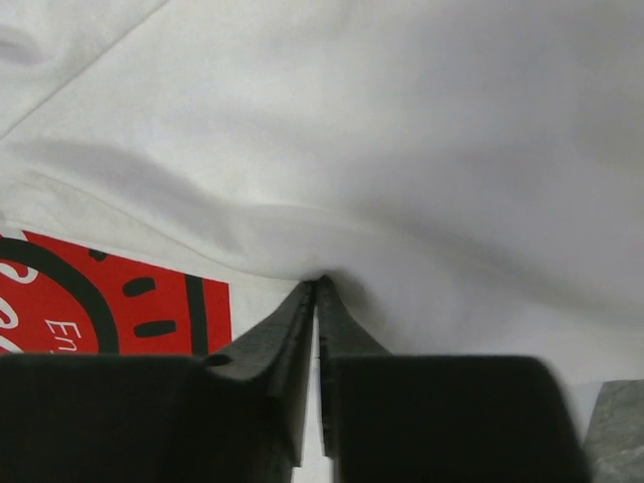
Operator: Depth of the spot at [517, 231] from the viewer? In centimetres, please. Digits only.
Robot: 14.3
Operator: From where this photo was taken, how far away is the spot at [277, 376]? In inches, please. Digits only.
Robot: 2.4
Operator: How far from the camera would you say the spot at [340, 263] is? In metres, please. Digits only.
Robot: 0.145
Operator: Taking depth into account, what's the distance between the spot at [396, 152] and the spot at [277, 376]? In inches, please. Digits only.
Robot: 3.7
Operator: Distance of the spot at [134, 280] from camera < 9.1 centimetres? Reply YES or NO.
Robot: NO
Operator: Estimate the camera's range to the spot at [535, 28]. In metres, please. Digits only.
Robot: 0.122
